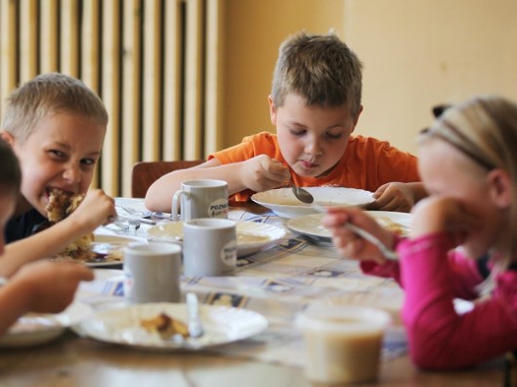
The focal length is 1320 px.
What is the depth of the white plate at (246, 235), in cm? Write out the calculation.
Edges: (148, 238), (286, 238)
Physical size ≈ 24.0 cm
Apparent size = 286 - 148 = 138 px
Depth = focal length · physical size / apparent size = 1320 · 24.0 / 138 = 229.6 cm
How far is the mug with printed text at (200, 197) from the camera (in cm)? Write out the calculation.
Edges: (172, 200), (228, 200)
Physical size ≈ 10.0 cm
Apparent size = 228 - 172 = 56 px
Depth = focal length · physical size / apparent size = 1320 · 10.0 / 56 = 235.7 cm
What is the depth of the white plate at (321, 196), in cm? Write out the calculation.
Edges: (251, 201), (373, 196)
Physical size ≈ 24.5 cm
Apparent size = √((373 - 251)² + (201 - 196)²) = 122 px
Depth = focal length · physical size / apparent size = 1320 · 24.5 / 122 = 265.1 cm
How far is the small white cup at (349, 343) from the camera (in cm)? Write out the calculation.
Edges: (296, 322), (390, 322)
Physical size ≈ 11.2 cm
Apparent size = 390 - 296 = 94 px
Depth = focal length · physical size / apparent size = 1320 · 11.2 / 94 = 157.3 cm
